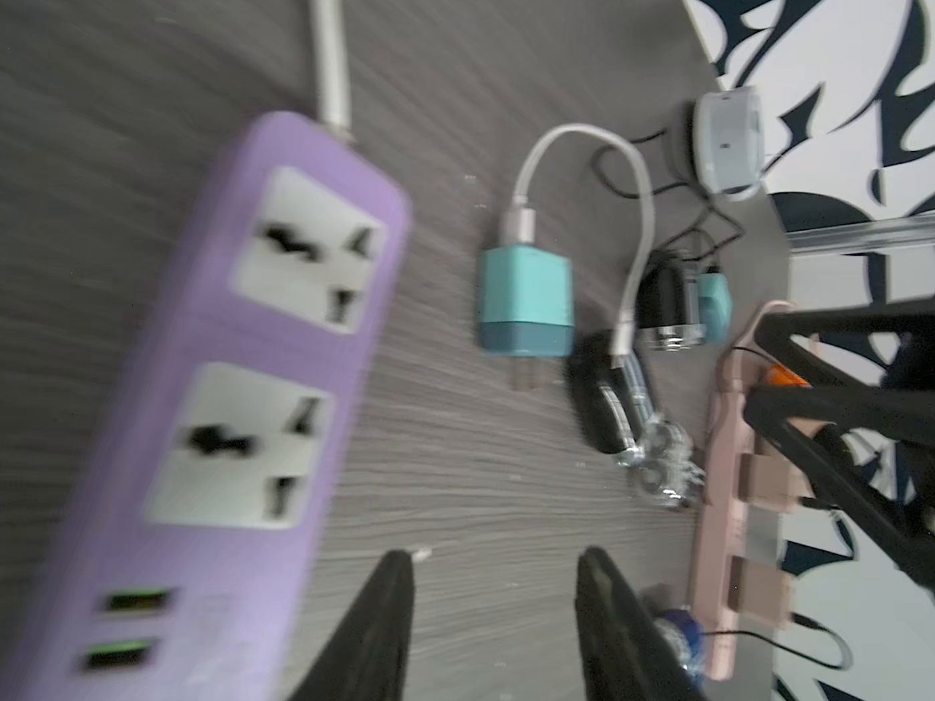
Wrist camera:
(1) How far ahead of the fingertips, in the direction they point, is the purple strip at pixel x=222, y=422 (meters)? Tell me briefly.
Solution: That'd be 0.021 m.
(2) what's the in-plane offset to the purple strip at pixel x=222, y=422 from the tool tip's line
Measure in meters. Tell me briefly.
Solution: 0.062 m to the left and 0.022 m up, roughly.
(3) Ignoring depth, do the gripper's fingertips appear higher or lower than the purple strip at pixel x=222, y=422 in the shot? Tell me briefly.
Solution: The gripper's fingertips are lower in the shot.
